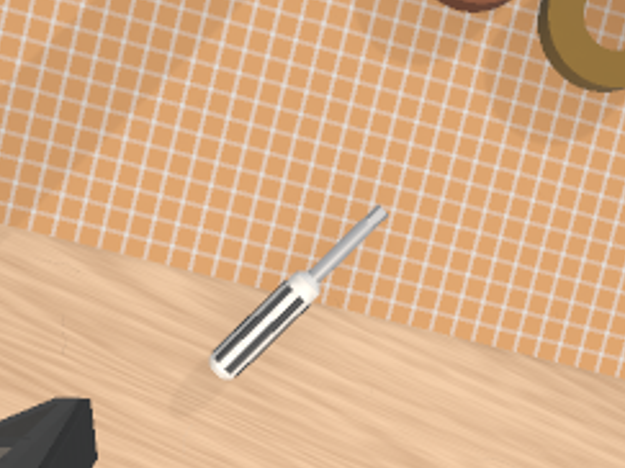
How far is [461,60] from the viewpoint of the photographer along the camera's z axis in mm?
415

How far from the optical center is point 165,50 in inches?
16.36

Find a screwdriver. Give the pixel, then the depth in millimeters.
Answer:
(286, 304), 404 millimeters

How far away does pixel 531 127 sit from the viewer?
16.39 inches

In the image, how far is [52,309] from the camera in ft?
1.383

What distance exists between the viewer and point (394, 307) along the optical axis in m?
0.420

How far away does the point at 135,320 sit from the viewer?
422 millimetres

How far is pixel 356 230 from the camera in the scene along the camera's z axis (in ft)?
1.336

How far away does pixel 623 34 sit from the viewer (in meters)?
0.415
